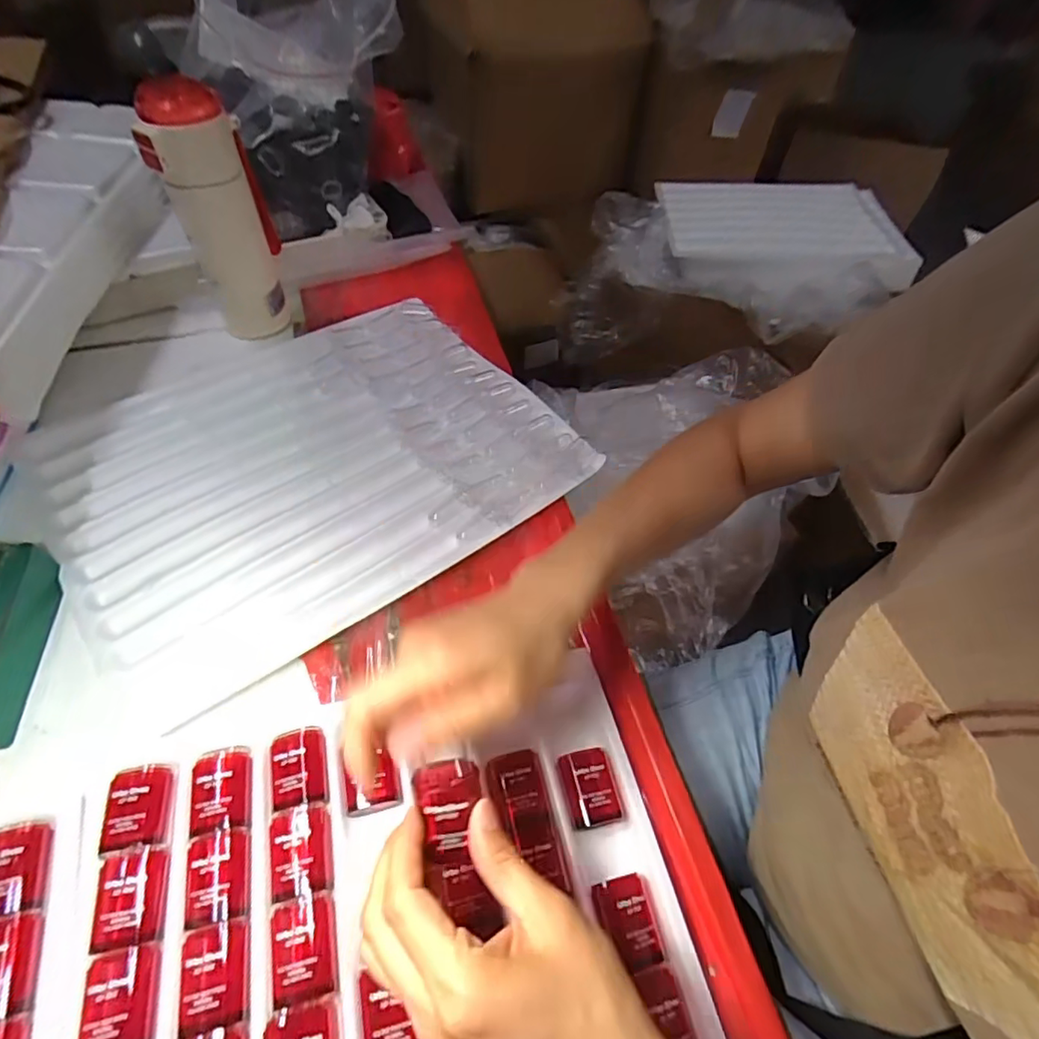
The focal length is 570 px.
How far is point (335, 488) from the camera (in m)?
0.476
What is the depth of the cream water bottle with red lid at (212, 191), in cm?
51.2
